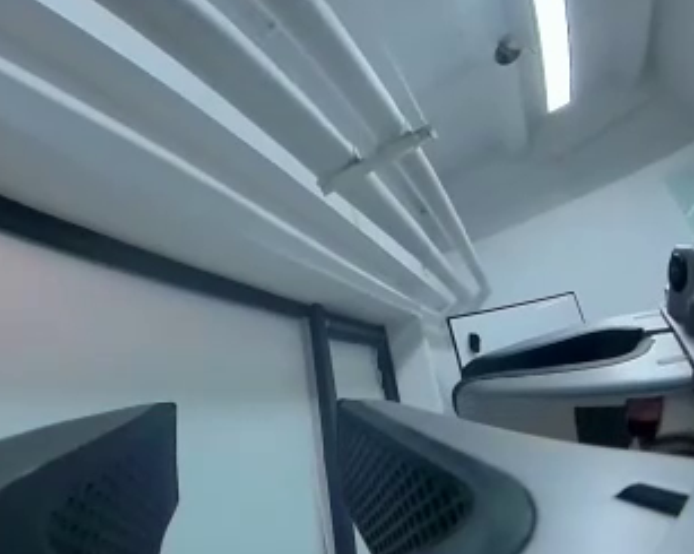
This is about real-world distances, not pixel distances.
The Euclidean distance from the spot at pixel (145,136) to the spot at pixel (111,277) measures 44 centimetres.
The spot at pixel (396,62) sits 203 centimetres from the camera.
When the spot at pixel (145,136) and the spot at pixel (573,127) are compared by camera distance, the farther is the spot at pixel (573,127).
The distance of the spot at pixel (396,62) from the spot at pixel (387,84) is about 19 centimetres.
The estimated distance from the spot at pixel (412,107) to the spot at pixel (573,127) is 186 centimetres.
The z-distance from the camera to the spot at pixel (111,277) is 86 centimetres.
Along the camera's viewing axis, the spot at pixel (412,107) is 246 centimetres out.
